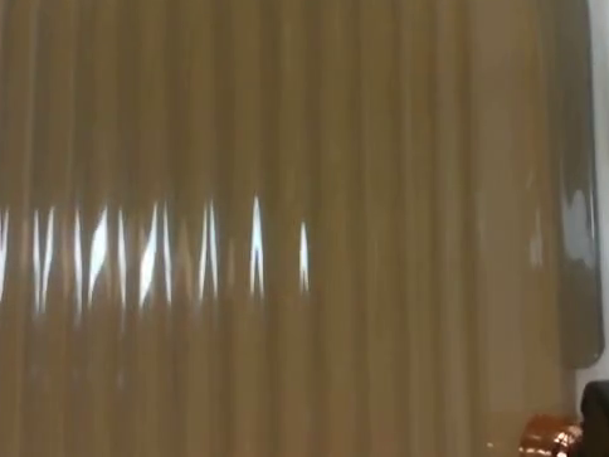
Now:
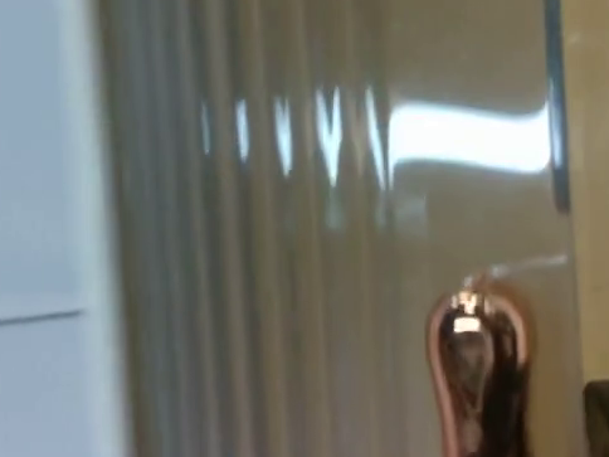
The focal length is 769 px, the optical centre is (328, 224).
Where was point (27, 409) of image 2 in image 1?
out of view
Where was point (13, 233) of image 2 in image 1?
out of view
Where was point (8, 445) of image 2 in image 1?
out of view
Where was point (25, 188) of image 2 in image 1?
out of view
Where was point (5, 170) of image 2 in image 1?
out of view
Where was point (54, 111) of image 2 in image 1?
out of view
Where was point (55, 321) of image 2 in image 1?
out of view
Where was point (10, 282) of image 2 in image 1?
out of view
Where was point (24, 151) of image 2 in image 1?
out of view
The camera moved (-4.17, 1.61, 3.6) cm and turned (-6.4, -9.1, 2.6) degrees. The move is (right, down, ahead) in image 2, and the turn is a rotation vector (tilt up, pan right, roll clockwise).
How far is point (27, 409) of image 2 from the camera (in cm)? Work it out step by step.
Same point in image 1: out of view, so can't triangulate
Depth by eye ≈ 43.3 cm
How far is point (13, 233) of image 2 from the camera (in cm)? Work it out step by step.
Same point in image 1: out of view, so can't triangulate
Depth by eye ≈ 42.1 cm
